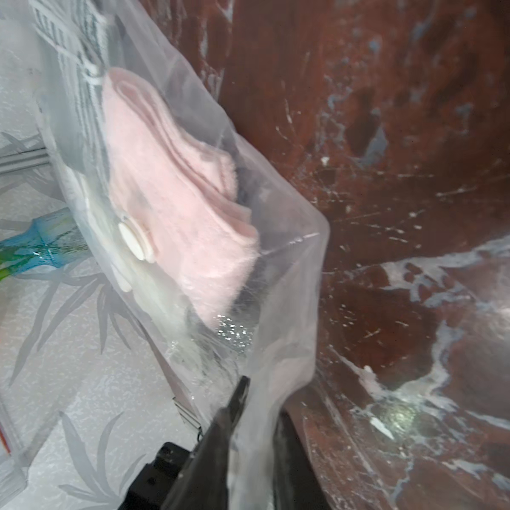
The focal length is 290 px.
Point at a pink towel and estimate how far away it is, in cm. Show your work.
Pixel: (172, 181)
Edge pixels: (103, 88), (246, 280)
Size in the image = sqrt((246 - 103)^2 + (280 - 88)^2) = 239 px
True size ≈ 18.3 cm
Distance = focal length * true size / size in the image = 290 * 18.3 / 239 = 22.2 cm
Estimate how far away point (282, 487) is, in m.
0.06
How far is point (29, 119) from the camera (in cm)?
64.6
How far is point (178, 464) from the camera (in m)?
0.21
